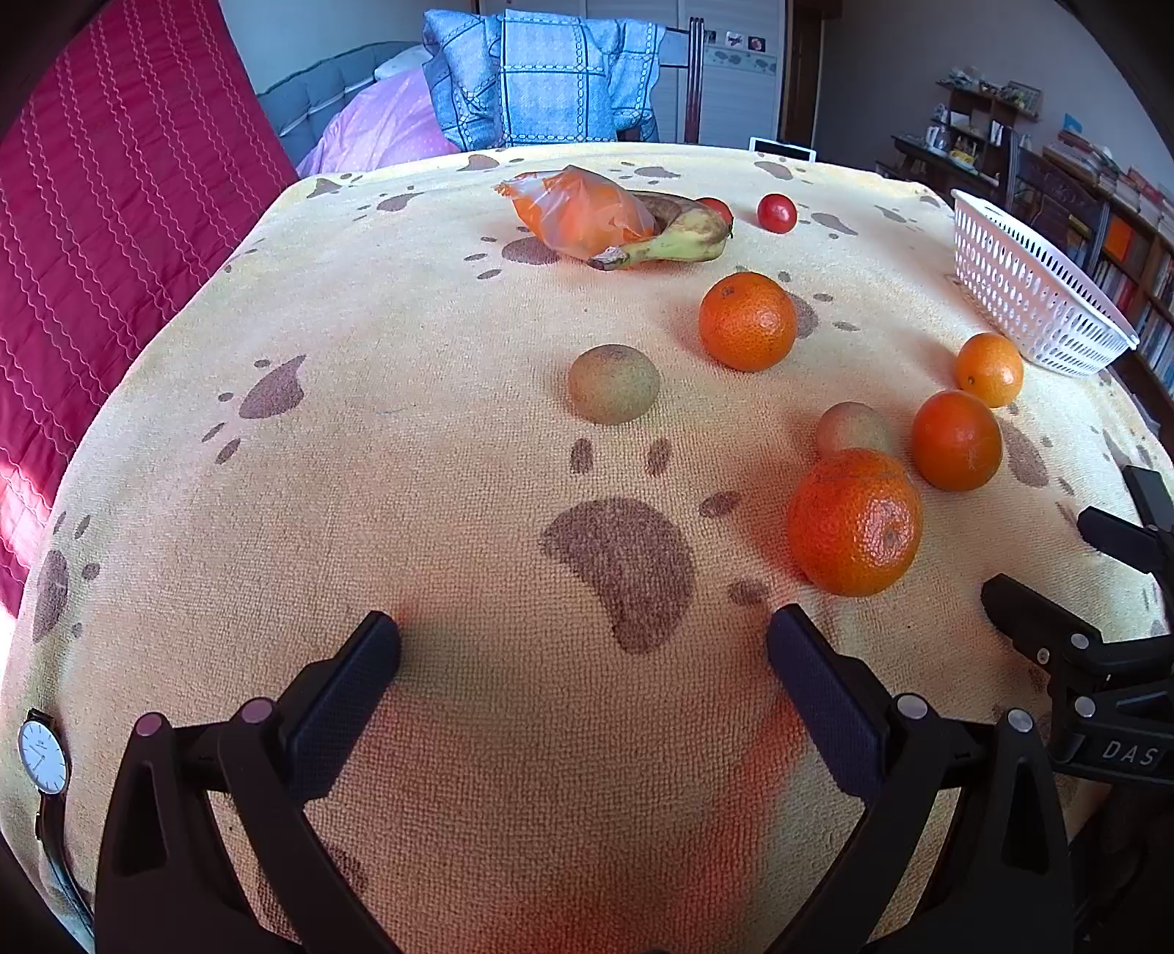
I'd like to know the width of the kiwi seen at (x=613, y=382). Tell me briefly.
Maybe 2.9 centimeters.
Which object has the greater depth, the banana or the kiwi seen at (x=613, y=382)? Answer in a sentence.
The more distant is the banana.
